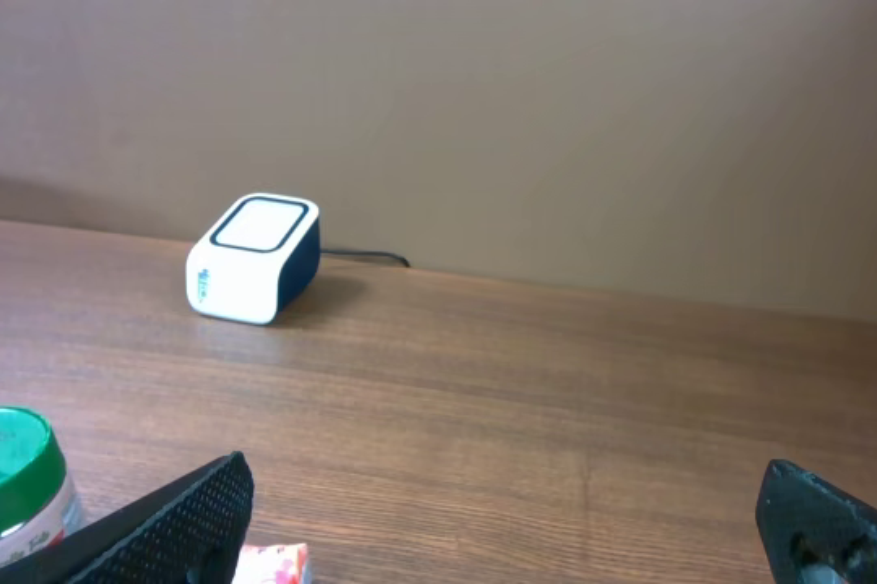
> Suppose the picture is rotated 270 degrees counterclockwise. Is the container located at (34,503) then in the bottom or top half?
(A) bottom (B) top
B
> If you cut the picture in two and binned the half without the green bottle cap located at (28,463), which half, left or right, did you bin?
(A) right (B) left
A
